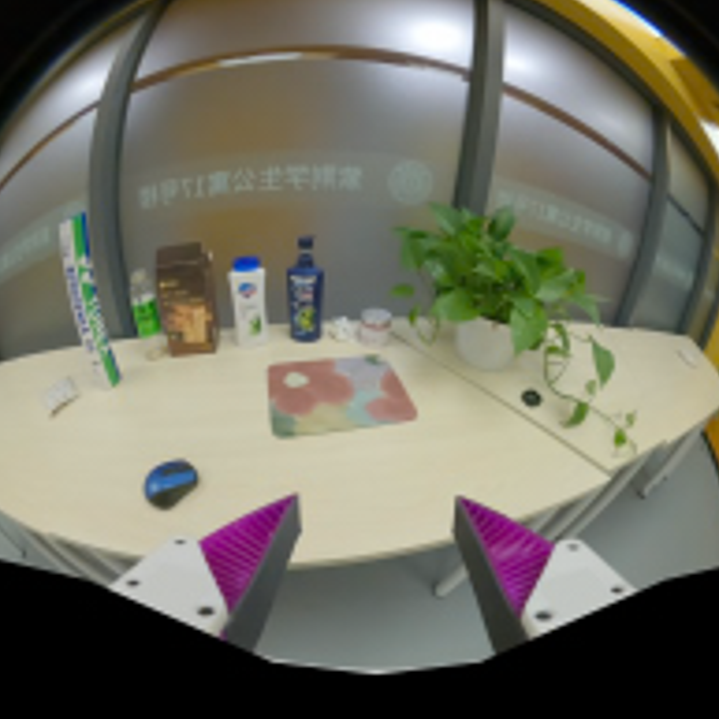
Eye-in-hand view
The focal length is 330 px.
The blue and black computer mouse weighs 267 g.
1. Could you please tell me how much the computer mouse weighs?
The computer mouse weighs 267 g.
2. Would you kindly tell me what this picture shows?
It shows a gripper facing a light wooden table that holds toiletry-like bottles, boxes, a computer mouse, a floral mat and a green potted plant.
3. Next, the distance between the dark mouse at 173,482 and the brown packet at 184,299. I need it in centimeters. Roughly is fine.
39 cm.
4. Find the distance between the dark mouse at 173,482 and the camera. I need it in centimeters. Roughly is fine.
37 cm.
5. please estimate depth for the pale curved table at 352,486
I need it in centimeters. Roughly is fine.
44 cm.
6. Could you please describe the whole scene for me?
A pale wooden tabletop stands in front of frosted glass panels, with several bottles, a brown package, a tall narrow box and a leafy potted plant along its back. A floral mat lies in the middle and a blue and black computer mouse sits nearer the front left. Two gripper fingers with purple ribbed inner surfaces reach in from the bottom of the view.
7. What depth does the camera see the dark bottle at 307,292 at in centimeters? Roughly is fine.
68 cm.
